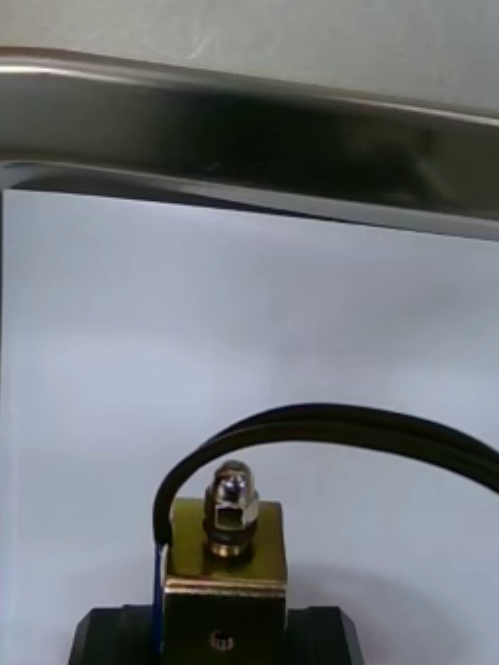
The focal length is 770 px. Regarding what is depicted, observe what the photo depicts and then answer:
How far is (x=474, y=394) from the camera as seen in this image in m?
0.134

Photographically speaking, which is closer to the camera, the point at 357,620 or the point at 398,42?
the point at 398,42

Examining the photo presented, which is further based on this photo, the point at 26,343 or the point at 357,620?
the point at 357,620

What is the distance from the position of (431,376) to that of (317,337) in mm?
21

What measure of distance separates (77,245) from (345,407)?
52mm

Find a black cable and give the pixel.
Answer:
(359, 425)

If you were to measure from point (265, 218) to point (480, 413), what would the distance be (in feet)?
0.174

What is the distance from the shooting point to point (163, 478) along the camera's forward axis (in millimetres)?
139

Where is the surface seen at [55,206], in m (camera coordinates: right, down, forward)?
(-0.029, -0.019, 0.112)

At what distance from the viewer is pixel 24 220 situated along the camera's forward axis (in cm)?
11.2

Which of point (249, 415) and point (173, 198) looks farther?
point (249, 415)

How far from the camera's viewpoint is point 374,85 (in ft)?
0.359

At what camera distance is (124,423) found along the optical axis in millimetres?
132

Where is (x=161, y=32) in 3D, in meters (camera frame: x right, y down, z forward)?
(-0.012, -0.042, 0.104)

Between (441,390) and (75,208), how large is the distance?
68 mm

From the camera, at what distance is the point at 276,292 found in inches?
4.81

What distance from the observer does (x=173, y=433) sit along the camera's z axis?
133 mm

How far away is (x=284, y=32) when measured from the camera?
105 mm
